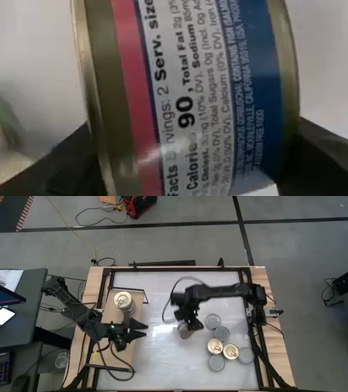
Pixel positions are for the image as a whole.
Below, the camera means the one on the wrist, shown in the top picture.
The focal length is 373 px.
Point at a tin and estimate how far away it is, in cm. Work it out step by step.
Position in the image: (180, 61)
Opposite edges: (85, 79), (293, 44)
Size in pixels = sqrt((293 - 85)^2 + (79 - 44)^2) = 211 px
Real size: about 4.4 cm
Depth = focal length * real size / size in pixels = 373 * 4.4 / 211 = 7.8 cm
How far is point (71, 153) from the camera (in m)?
0.073
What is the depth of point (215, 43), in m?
0.074
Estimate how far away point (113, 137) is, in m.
0.071
